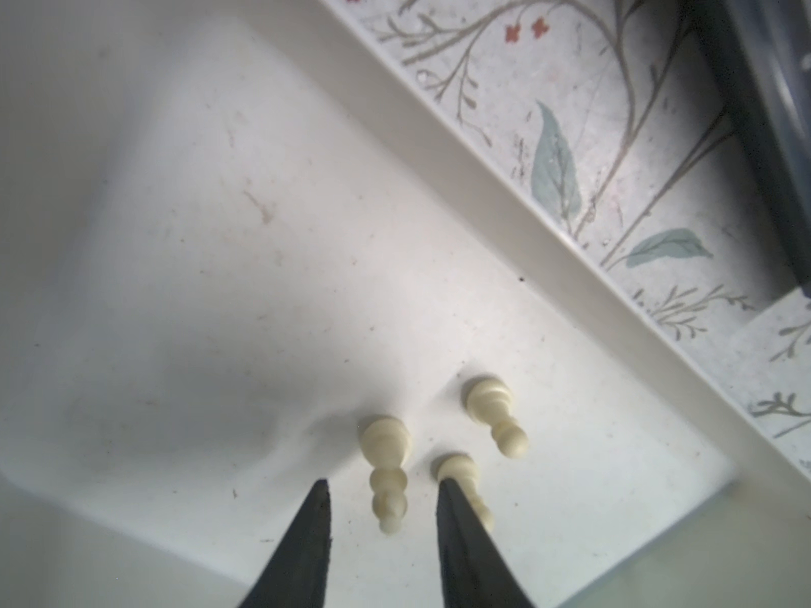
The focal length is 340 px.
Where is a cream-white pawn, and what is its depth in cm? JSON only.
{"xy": [384, 442], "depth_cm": 11.3}
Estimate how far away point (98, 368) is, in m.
0.108
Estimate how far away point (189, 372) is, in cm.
11.0
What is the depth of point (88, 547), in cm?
12.8
